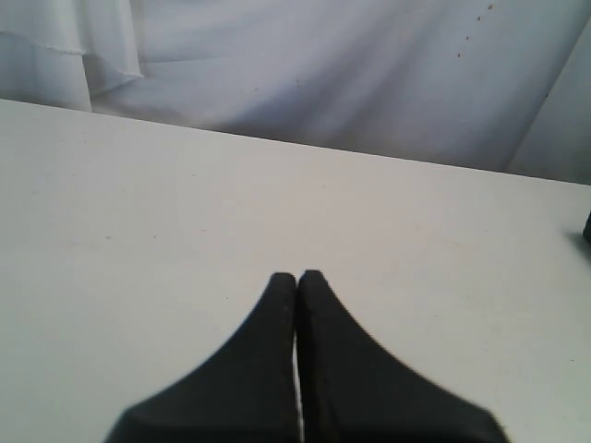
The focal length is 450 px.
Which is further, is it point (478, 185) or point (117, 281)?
point (478, 185)

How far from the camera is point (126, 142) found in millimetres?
619

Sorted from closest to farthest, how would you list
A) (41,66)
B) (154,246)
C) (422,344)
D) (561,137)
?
1. (422,344)
2. (154,246)
3. (41,66)
4. (561,137)

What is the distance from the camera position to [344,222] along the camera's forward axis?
52.5cm

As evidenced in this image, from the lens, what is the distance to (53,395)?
29.4cm

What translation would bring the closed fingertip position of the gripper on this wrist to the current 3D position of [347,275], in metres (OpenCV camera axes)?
(0.051, 0.041, 0.323)

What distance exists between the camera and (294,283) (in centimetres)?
10.9

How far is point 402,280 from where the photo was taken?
44.8 centimetres

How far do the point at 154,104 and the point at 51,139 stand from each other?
0.28m

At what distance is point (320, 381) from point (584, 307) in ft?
1.59

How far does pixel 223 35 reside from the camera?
79.0 centimetres

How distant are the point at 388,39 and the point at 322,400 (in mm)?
819

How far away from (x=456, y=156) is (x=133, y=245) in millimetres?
710

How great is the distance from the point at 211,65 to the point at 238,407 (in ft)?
2.67

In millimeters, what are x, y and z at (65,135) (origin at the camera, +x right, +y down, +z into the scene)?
(-305, -88, 613)

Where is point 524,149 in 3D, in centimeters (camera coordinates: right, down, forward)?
(46.8, -10.6, 93.2)

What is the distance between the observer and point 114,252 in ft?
1.39

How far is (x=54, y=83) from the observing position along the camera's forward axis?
76.0cm

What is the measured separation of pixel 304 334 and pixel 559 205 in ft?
2.19

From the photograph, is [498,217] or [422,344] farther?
[498,217]

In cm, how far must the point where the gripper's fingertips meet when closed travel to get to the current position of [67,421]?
23.7

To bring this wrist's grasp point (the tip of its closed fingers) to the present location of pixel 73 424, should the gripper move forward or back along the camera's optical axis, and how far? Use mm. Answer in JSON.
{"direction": "forward", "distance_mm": 161}

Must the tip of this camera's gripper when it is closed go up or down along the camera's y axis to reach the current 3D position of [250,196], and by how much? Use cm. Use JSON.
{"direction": "up", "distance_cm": 3.8}

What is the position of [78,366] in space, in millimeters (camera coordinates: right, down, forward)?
(-148, 114, 315)

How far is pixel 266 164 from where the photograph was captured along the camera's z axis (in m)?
0.62

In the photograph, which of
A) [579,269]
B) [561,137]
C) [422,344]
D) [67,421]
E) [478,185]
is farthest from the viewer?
[561,137]
